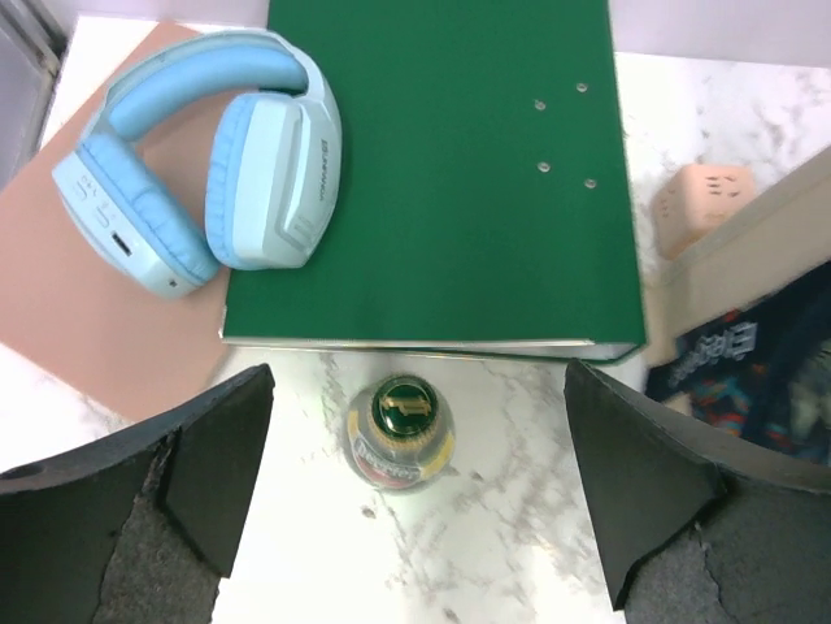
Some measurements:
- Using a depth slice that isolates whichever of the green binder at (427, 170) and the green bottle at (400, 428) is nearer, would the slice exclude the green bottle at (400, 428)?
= no
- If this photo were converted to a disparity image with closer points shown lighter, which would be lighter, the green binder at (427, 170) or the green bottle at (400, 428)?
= the green bottle
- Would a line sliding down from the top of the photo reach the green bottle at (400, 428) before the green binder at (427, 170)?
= no
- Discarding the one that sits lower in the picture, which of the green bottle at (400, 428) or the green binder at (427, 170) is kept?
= the green binder
